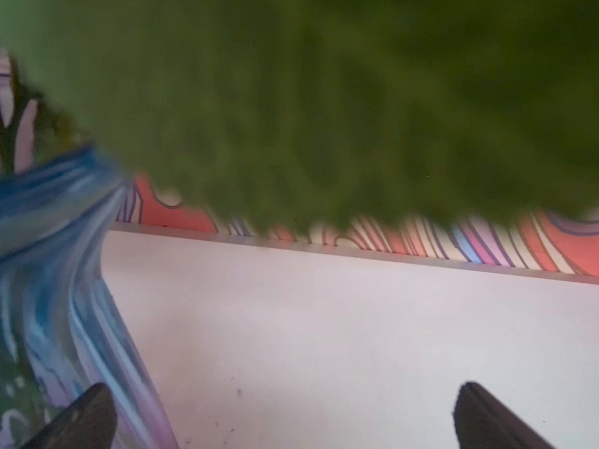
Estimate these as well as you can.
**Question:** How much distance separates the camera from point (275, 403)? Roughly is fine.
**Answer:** The camera is separated from point (275, 403) by 10 inches.

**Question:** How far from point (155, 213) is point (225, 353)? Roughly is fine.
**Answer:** Between point (225, 353) and point (155, 213), the distance is 8 inches.

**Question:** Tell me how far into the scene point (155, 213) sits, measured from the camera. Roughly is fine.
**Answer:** From the lens, point (155, 213) is about 17 inches away.

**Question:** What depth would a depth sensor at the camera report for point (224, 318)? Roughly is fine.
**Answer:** The z-distance from the camera to point (224, 318) is 12 inches.

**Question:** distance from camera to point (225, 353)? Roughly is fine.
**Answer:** Measured from the camera, point (225, 353) is 11 inches away.

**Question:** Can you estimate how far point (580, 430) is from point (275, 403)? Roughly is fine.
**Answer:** The 3D distance between point (275, 403) and point (580, 430) comes to 9 inches.

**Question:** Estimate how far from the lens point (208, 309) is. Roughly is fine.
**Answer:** The camera is separated from point (208, 309) by 13 inches.

